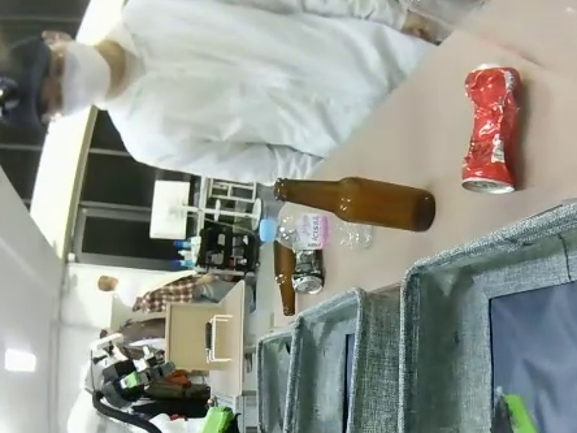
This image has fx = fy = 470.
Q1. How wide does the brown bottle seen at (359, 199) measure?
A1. Looks like 2.0 in.

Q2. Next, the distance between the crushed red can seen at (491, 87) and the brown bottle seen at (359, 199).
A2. That's roughly 7.5 in.

